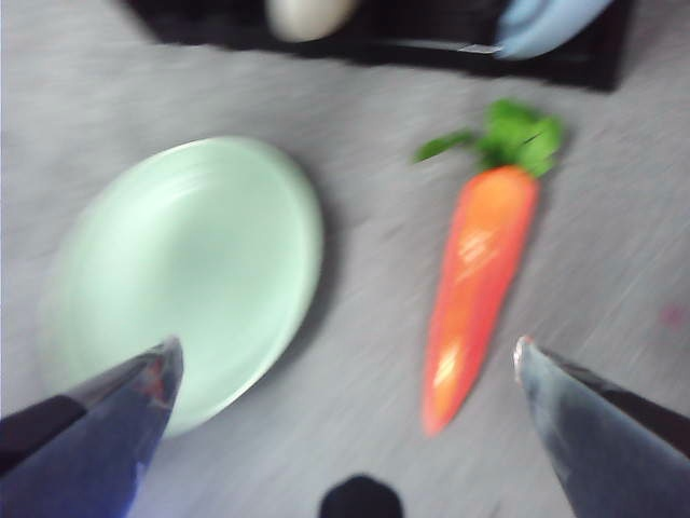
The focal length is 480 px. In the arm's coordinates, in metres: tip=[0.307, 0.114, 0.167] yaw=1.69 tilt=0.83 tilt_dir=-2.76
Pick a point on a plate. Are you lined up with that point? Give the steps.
Plate: pixel (183, 271)
Spot straight below the gripper: (427, 415)
Gap right in the image: about -0.169 m
Gap up in the image: about 0.104 m
Image right, in the arm's axes = (cos(yaw), sin(yaw)) = (cos(1.69), sin(1.69)) = (-0.119, 0.993)
Image up, in the arm's axes = (-sin(yaw), cos(yaw)) = (-0.993, -0.119)
Move = gap right * image right + gap up * image up = -0.169 * (-0.119, 0.993) + 0.104 * (-0.993, -0.119) = (-0.083, -0.180) m
Target = tip + move = (0.307, 0.114) + (-0.083, -0.180) = (0.224, -0.066) m
Length of the move = sqrt((-0.083)^2 + (-0.180)^2) = 0.198 m
Lined up (within 0.02 m)? 0.198 >= 0.02, so no
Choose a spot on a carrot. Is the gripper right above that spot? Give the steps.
Carrot: pixel (479, 275)
Spot straight below the gripper: (427, 415)
Gap right in the image: about 0.036 m
Gap up in the image: about 0.066 m
Image right, in the arm's axes = (cos(yaw), sin(yaw)) = (cos(1.69), sin(1.69)) = (-0.119, 0.993)
Image up, in the arm's axes = (-sin(yaw), cos(yaw)) = (-0.993, -0.119)
Move = gap right * image right + gap up * image up = 0.036 * (-0.119, 0.993) + 0.066 * (-0.993, -0.119) = (-0.070, 0.028) m
Target = tip + move = (0.307, 0.114) + (-0.070, 0.028) = (0.237, 0.142) m
Length of the move = sqrt((-0.070)^2 + 0.028^2) = 0.075 m
Lined up (within 0.02 m)? 0.075 >= 0.02, so no
